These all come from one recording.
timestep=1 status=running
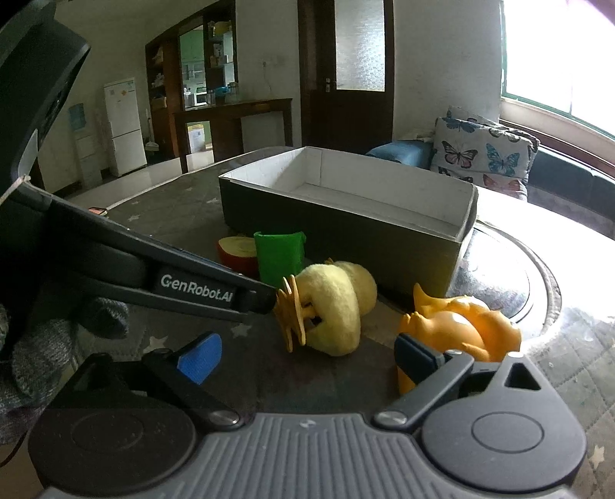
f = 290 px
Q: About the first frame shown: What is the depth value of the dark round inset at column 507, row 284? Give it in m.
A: 0.266 meters
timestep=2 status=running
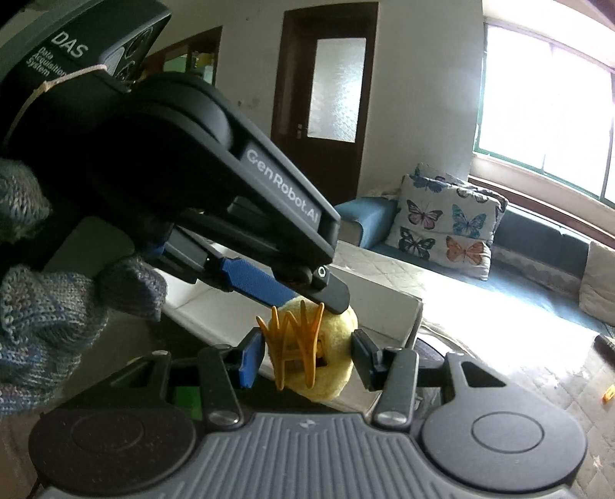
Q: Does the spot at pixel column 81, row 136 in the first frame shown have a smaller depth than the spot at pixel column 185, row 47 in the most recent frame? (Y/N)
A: N
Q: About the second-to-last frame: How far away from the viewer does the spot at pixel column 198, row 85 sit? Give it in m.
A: 3.570 meters
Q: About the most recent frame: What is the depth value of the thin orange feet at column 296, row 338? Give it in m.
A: 0.126 meters
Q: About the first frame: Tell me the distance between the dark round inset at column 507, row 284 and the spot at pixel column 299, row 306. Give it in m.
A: 0.247 meters
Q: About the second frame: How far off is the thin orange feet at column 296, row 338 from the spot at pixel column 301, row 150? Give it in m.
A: 2.526 meters
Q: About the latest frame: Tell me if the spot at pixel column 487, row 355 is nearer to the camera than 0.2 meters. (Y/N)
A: N
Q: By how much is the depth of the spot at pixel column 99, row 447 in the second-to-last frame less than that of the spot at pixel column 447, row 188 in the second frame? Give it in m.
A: 1.381 meters
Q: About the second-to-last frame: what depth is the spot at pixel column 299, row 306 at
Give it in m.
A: 0.181 meters
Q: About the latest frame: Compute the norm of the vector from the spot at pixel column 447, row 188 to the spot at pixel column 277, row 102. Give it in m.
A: 1.604 meters
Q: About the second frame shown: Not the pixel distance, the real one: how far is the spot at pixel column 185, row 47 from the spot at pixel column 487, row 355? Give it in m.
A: 3.855 meters
